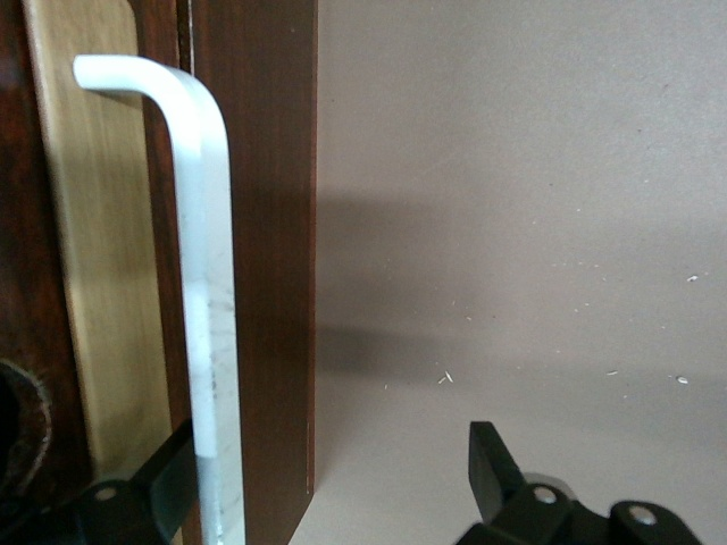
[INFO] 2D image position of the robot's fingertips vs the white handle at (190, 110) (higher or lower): Lower
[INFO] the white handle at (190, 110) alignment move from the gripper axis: Left: 2.8 cm / up: 10.4 cm
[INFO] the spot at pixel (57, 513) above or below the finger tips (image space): Below
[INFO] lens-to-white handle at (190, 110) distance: 9.5 cm
